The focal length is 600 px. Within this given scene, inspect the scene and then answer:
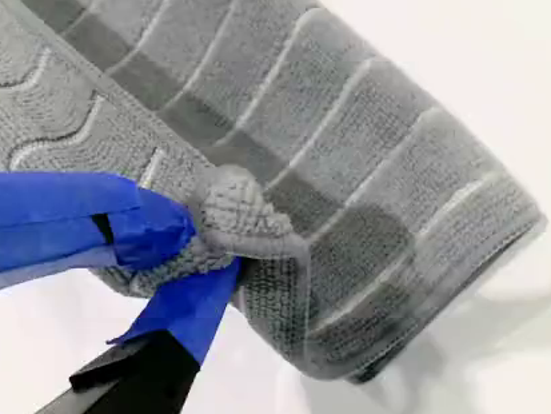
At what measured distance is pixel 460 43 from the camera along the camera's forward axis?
18.2 centimetres

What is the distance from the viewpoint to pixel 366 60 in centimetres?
19.3

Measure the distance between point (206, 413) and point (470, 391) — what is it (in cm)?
11.2

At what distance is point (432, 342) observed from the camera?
0.212m

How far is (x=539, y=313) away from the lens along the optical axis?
19.2 cm

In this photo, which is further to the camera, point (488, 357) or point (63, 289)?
point (63, 289)

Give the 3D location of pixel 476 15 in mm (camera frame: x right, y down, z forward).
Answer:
(60, -57, 178)

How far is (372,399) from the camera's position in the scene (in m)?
0.229

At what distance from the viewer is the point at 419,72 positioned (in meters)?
0.190

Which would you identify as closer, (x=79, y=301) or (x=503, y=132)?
(x=503, y=132)

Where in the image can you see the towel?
(243, 70)

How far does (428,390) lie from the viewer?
0.712 ft

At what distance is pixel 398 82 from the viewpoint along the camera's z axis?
0.621 feet

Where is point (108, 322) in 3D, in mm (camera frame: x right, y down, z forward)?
(-74, 51, 271)

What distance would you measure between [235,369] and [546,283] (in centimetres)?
12.4

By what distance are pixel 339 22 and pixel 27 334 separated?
217mm

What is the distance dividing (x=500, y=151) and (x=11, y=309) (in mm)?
243
